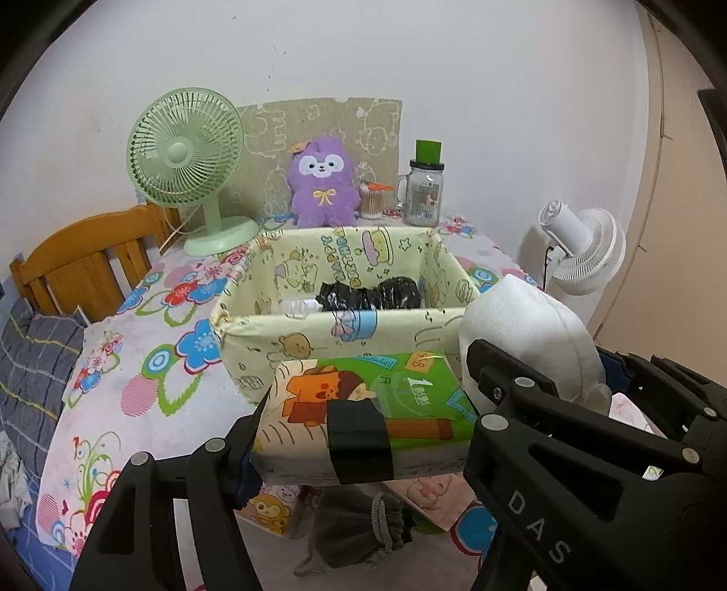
Please compare point (410, 346) and point (515, 390) and say which is nearer to the camera. Use a full sentence.
For point (410, 346) versus point (515, 390), closer to the camera is point (515, 390).

Point (164, 360) — depth? Use a full sentence.
Point (164, 360) sits 10.2 inches from the camera.

which one is more distant point (503, 328) or point (303, 478)
Use a full sentence.
Between point (503, 328) and point (303, 478), the one lying at greater depth is point (503, 328).

What's the z-distance of point (585, 333) from the camera? Use a full sentence.
The camera is separated from point (585, 333) by 3.8 inches.

Is distance camera to point (479, 363) smaller than 2.1 inches? (Y/N)
N

Judging from the image, how far is point (515, 390) from point (410, 346)? Use a full sentence.
The straight-line distance between point (515, 390) and point (410, 346) is 4.5 inches.

